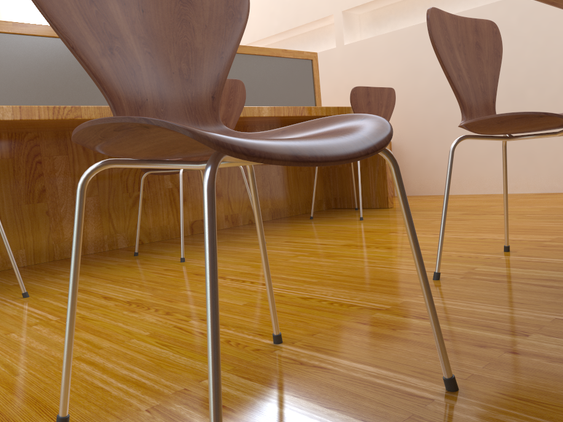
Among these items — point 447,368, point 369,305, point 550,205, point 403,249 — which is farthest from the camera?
point 550,205

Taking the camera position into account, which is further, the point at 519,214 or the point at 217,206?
the point at 217,206

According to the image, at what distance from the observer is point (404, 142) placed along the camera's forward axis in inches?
159

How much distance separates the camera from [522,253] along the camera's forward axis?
163cm

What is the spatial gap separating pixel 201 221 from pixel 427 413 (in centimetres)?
229

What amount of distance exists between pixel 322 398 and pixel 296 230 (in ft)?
6.17

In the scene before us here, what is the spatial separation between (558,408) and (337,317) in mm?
526

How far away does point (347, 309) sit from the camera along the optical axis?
47.4 inches

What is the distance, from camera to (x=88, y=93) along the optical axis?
2.52 metres

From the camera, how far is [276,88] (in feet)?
10.9

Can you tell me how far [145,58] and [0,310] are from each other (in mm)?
1039

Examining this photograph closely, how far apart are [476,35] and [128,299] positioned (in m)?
1.21

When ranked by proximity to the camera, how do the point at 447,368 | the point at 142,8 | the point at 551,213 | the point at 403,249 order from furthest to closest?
the point at 551,213 → the point at 403,249 → the point at 142,8 → the point at 447,368

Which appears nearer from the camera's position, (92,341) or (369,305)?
(92,341)

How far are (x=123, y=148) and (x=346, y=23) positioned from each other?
405 centimetres

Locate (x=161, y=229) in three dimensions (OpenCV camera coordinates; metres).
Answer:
(-0.60, 0.09, 2.73)

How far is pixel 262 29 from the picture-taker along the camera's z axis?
4.98 metres

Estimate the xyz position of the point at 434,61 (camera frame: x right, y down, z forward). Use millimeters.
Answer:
(1059, -1036, 3779)

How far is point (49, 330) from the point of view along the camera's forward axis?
1.26 metres

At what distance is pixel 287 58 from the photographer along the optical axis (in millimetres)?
3389

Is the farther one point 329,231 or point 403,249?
point 329,231

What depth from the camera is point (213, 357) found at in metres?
0.50

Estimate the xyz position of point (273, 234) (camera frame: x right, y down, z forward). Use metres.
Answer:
(-0.04, 0.11, 2.59)
